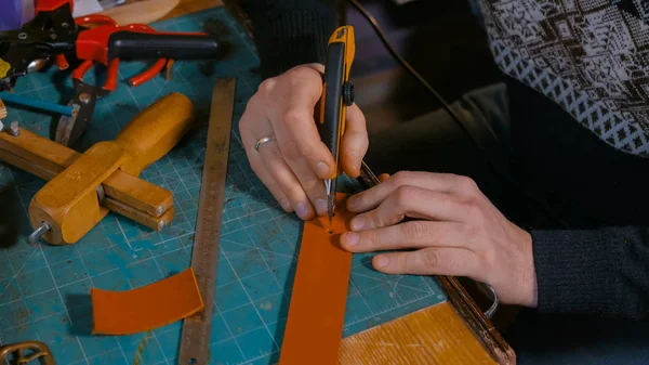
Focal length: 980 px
1. depth from camera for the wooden handle at (155, 131)
Reply in plain English.
Estimated at 82.8 cm.
2. How far does the leather working tool at (335, 101) lie from the point of view of this shot? Reply in plain English.
Close to 75.1 cm.
3. What's the camera's distance to the leather scrap piece at (145, 305)? Reply in plain English.
Maybe 73.2 cm.
4. I want to know how far pixel (599, 132) is from the camera. Reply in plain English.
Looks like 88.9 cm.
5. How far apart, point to point, are the leather working tool at (335, 101) and pixel (157, 76)? Reply in plain English.
They're about 24.5 cm apart.
6. Range to pixel (393, 256)? Reply in plain English.
76.9 cm, roughly.
7. Depth check: which is nearer the camera, pixel (157, 76) or pixel (280, 142)? Reply in plain English.
Pixel (280, 142) is closer.
